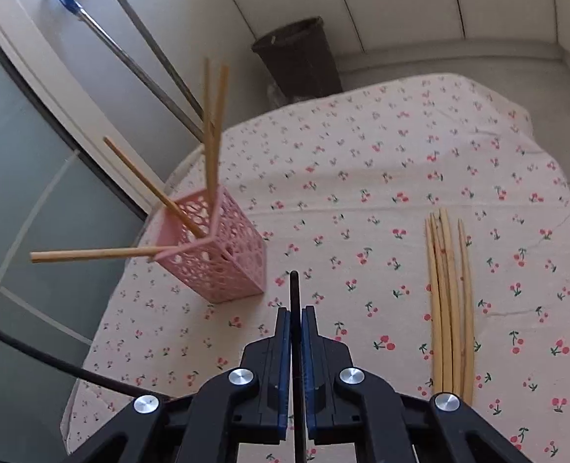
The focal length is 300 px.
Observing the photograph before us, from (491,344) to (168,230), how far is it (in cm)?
31.1

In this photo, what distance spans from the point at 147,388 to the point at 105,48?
691 millimetres

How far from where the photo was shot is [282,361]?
87 mm

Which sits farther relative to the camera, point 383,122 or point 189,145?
point 189,145

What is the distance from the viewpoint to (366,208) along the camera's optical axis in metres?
0.319

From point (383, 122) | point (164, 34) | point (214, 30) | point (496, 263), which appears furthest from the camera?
point (214, 30)

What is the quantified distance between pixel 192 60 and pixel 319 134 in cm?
62.1

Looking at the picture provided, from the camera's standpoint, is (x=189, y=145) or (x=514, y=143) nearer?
(x=514, y=143)

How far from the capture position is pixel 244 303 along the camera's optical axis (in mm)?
313

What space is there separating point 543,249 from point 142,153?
74.7 cm

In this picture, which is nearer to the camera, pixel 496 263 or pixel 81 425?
pixel 496 263

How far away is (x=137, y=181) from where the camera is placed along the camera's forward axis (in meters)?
0.525

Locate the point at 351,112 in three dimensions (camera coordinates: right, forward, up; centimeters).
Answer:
(10.0, 43.6, 18.4)

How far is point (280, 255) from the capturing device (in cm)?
33.2

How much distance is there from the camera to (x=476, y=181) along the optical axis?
0.273 meters

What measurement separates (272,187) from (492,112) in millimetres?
322

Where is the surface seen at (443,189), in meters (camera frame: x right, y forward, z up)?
(0.165, 0.285, 0.045)

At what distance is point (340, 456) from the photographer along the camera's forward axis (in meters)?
0.182

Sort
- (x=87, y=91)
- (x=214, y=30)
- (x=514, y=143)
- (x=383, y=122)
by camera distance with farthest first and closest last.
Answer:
1. (x=214, y=30)
2. (x=87, y=91)
3. (x=383, y=122)
4. (x=514, y=143)

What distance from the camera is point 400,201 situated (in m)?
0.304

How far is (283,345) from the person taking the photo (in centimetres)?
9.5

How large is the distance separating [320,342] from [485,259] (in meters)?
0.210

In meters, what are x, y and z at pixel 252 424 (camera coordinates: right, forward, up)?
(-0.008, 0.063, -0.047)
